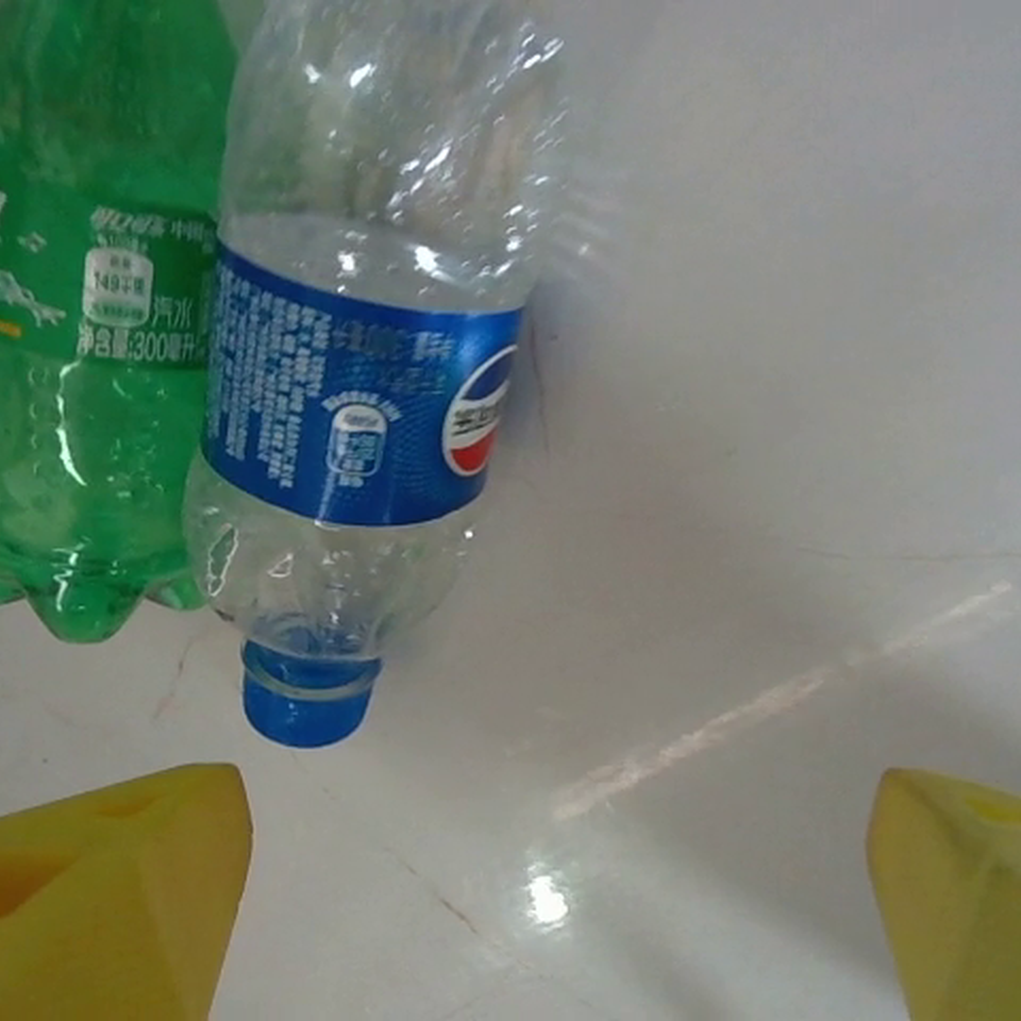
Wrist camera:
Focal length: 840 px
(1) Would moving the gripper rightward in the image take it from the blue-labelled bottle seen at (394,171) toward the green label seen at (58,271)?
Solution: no
(2) Tapping the green label seen at (58,271) on its right edge sends it which way, toward the centre or away from the centre of the image?
Solution: away from the centre
(3) If a hand at the photo's centre retreats from the green bottle seen at (81,132), does it go right or left?
Solution: right
(4) To carry the blue label seen at (352,409) over to the green bottle seen at (81,132), should the arm head toward the left side of the frame?
Solution: yes
